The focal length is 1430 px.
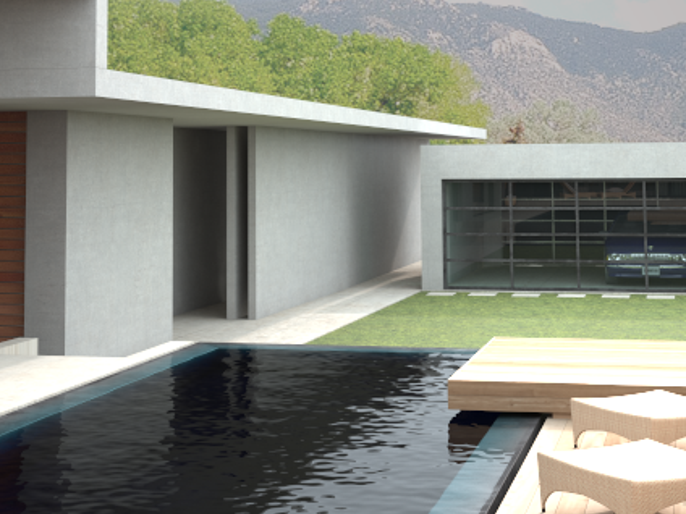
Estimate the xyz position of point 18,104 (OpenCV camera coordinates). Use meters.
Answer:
(-3.17, -1.48, 13.91)

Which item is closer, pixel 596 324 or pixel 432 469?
pixel 432 469

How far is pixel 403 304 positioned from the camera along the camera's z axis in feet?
82.2

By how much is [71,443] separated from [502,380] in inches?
117

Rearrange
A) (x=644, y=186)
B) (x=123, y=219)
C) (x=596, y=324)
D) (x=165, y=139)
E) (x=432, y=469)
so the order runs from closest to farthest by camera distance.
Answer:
(x=432, y=469) < (x=123, y=219) < (x=165, y=139) < (x=596, y=324) < (x=644, y=186)

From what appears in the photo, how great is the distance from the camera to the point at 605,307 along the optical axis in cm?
2427

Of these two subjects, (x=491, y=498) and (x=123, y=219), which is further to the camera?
(x=123, y=219)

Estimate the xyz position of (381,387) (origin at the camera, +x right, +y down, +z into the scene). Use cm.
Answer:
(30, 101, 1159)

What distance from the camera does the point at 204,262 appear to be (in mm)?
24529

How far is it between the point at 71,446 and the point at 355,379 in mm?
3297

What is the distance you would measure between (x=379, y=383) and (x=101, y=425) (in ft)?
8.59

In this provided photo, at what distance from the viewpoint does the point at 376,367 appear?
498 inches

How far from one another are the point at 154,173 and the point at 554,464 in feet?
37.3

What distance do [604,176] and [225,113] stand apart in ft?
38.4

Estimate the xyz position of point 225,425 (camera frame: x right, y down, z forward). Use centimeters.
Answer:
(-79, 112, 997)

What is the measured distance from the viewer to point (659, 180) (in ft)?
87.9

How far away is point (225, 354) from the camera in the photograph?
13.6 m

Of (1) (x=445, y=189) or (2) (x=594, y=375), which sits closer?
(2) (x=594, y=375)

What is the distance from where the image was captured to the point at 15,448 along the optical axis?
9.25 m

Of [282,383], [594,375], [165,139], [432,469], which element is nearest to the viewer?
[432,469]

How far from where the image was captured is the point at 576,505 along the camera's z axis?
7.63 m

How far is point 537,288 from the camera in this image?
1081 inches

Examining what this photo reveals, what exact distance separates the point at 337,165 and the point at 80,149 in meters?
12.1
